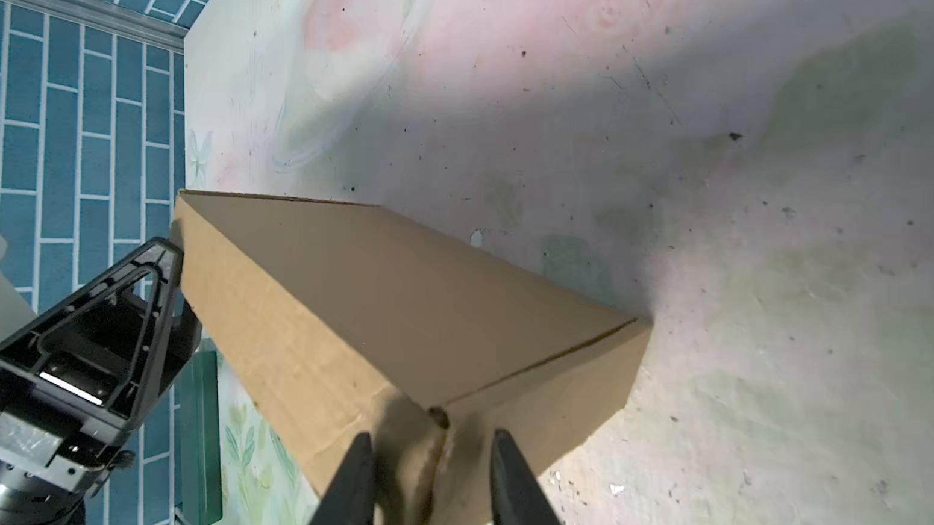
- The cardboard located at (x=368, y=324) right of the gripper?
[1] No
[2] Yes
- 1
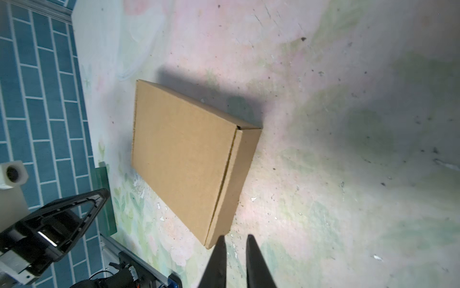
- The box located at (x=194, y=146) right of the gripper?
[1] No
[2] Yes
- 1
